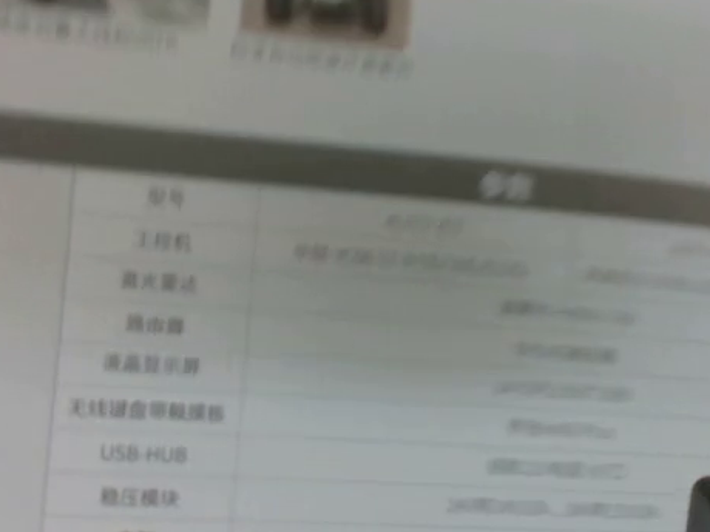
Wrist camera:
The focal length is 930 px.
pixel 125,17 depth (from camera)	18.9 centimetres
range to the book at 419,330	18.6 centimetres
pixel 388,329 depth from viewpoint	18.5 centimetres
